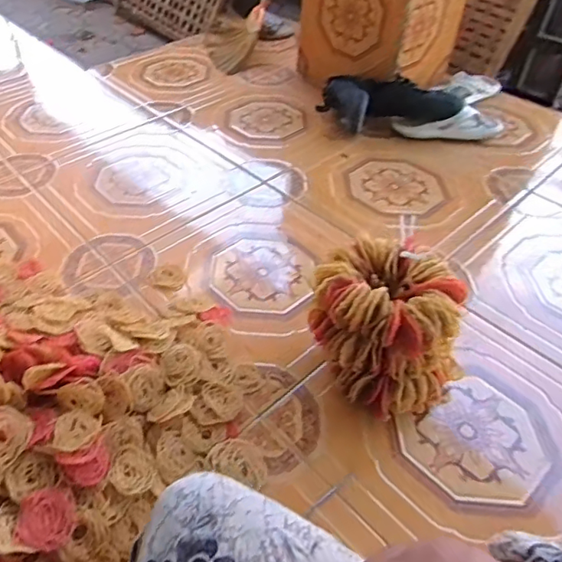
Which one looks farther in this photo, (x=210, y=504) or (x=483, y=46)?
(x=483, y=46)

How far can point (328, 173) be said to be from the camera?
119.9 centimetres

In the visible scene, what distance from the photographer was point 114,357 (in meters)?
0.714

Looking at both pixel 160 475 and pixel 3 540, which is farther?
pixel 160 475

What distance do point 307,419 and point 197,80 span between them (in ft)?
3.757

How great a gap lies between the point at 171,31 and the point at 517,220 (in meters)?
1.529

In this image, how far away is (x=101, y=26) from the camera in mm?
2092

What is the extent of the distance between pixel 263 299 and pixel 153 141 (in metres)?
0.592

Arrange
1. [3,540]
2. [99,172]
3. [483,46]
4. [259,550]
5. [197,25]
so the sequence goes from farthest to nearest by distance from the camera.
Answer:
[197,25]
[483,46]
[99,172]
[3,540]
[259,550]

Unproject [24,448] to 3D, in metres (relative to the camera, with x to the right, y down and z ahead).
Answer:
(-0.312, 0.203, 0.616)

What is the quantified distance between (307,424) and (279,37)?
145.1 cm

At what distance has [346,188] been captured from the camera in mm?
1152

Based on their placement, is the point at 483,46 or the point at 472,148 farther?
the point at 483,46

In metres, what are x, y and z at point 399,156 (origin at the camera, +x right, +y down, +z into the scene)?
(0.272, -0.296, 1.243)

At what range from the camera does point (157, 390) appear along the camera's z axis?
72.5 centimetres

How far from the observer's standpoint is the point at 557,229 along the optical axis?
109.7cm

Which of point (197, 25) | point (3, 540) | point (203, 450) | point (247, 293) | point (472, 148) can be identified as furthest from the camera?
point (197, 25)

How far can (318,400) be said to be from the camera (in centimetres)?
77.4

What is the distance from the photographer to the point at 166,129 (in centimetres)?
129.8

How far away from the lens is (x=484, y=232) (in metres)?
1.073

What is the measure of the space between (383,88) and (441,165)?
0.281 m

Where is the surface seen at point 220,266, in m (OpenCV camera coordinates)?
(-0.114, -0.028, 0.944)

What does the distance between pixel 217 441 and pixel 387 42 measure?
1.097 meters
